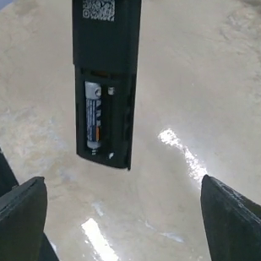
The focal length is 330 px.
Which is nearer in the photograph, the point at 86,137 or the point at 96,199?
the point at 86,137

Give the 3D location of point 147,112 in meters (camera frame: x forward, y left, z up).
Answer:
(0.414, -0.021, 0.022)

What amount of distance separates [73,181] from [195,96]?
180mm

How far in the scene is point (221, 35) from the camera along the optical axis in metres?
0.434

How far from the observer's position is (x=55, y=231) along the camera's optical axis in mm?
379

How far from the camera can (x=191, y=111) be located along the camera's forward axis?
39.9 centimetres

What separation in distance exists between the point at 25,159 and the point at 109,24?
305 millimetres

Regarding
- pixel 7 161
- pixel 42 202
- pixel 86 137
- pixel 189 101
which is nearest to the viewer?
pixel 42 202

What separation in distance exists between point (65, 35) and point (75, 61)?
0.343 m

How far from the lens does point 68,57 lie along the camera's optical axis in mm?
486

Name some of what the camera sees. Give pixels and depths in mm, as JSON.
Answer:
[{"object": "remote control", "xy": [124, 88], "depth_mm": 184}, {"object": "sticker", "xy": [97, 7], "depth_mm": 170}]

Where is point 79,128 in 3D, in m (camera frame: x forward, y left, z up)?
(0.207, 0.031, 0.001)

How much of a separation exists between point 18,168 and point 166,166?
0.634 feet

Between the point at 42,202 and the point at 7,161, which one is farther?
the point at 7,161

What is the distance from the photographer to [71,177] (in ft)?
1.323

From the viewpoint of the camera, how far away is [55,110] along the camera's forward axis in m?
0.453

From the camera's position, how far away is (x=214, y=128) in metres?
0.382

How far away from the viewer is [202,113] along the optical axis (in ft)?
1.294
